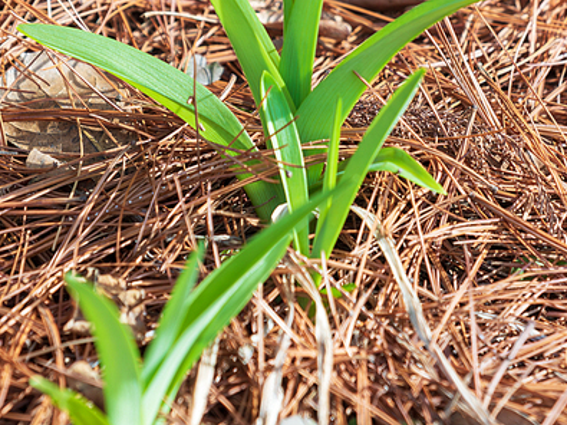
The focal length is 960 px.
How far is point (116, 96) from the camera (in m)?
0.409
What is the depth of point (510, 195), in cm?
38.4
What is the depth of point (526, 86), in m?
0.429
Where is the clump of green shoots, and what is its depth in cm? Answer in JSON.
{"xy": [283, 76], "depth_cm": 36.3}
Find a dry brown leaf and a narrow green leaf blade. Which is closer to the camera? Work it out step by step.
Dry brown leaf: at (55, 96), depth ≈ 40.8 cm
Narrow green leaf blade: at (162, 95), depth ≈ 34.4 cm
Comparison: 34.4 < 40.8
Closer to the camera: narrow green leaf blade
